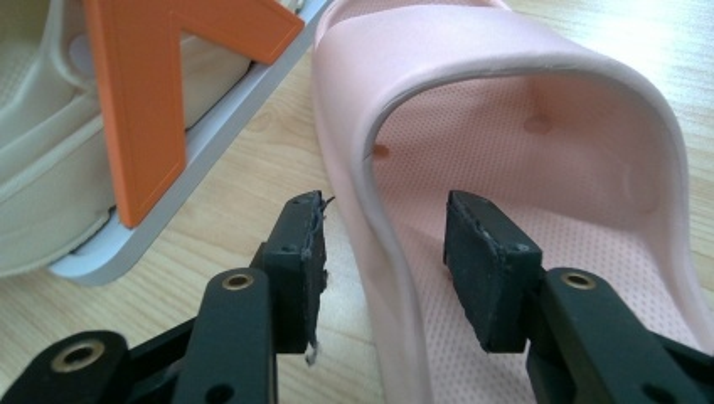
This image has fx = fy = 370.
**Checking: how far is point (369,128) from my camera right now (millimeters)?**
76 millimeters

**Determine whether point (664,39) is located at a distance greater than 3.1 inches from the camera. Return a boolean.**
true

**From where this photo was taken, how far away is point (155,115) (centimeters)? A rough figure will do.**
15 centimeters

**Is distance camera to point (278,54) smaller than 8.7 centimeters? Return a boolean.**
false

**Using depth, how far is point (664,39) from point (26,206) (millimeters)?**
292 millimeters

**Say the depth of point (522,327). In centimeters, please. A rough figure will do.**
8 centimeters

